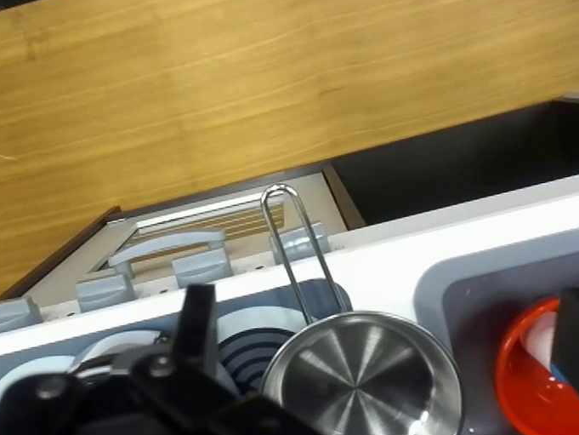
What distance is there between the spot at pixel (x=532, y=86) and the red bowl at (x=545, y=400)?
a) 32.6 centimeters
b) 85.7 centimeters
c) 20.1 centimeters
d) 52.8 centimeters
d) 52.8 centimeters
What distance is there between the spot at pixel (x=252, y=140) and the spot at pixel (x=34, y=101)?
a) 30.2 centimeters
b) 281.0 centimeters
c) 63.5 centimeters
d) 133.6 centimeters
a) 30.2 centimeters
What distance is there between the spot at pixel (x=262, y=34) and the spot at pixel (x=206, y=214)?
a) 50.0 centimeters
b) 26.3 centimeters
b) 26.3 centimeters
What distance is there between the spot at pixel (x=4, y=172) and the spot at pixel (x=266, y=317)?
a) 29.9 centimeters
b) 63.8 centimeters
c) 136.1 centimeters
d) 290.1 centimeters
b) 63.8 centimeters
Would you say the red bowl at (x=545, y=400) lies more than 20 centimeters from where the camera is?
a) Yes
b) No
a) Yes
Where along the depth axis is the spot at pixel (x=262, y=34), counting from the camera?
a) 41.2 centimeters
b) 20.5 centimeters
c) 10.2 centimeters
d) 82.6 centimeters
d) 82.6 centimeters
From the camera, how far is the spot at pixel (x=4, y=172)?
a) 219.4 centimeters
b) 86.8 centimeters
c) 138.0 centimeters
b) 86.8 centimeters
what depth is the spot at pixel (x=266, y=317) at
a) 37.5 centimeters
b) 77.6 centimeters
a) 37.5 centimeters
